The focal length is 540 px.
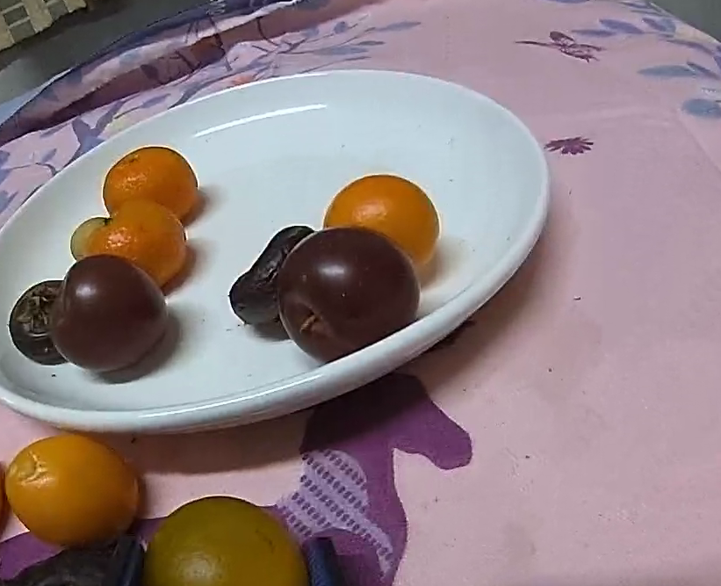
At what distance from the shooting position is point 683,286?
17.5 cm

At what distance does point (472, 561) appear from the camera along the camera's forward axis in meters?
0.119

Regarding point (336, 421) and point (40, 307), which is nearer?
point (336, 421)

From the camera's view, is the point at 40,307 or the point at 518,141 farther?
the point at 518,141

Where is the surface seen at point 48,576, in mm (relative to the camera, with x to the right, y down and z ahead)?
(-78, 70, 106)

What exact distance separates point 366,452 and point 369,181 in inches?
3.46

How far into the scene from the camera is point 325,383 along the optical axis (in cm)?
12.7

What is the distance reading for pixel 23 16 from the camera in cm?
79.7

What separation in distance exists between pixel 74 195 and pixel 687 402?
0.995ft

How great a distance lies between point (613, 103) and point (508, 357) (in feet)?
0.717

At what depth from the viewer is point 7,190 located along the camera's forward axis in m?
0.376

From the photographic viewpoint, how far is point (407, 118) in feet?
0.920

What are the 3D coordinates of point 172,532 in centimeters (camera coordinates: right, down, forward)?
(-4.0, 5.2, 10.4)

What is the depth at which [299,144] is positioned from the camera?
292 mm

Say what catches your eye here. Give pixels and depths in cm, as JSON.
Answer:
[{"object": "yellow-orange citrus", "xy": [227, 578], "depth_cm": 9.5}, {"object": "white plate", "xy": [400, 108], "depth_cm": 28.4}, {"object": "tablecloth", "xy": [663, 433], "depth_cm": 13.5}]

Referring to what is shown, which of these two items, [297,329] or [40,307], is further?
[40,307]

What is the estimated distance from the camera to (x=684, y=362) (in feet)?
0.497

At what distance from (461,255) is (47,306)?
157 mm
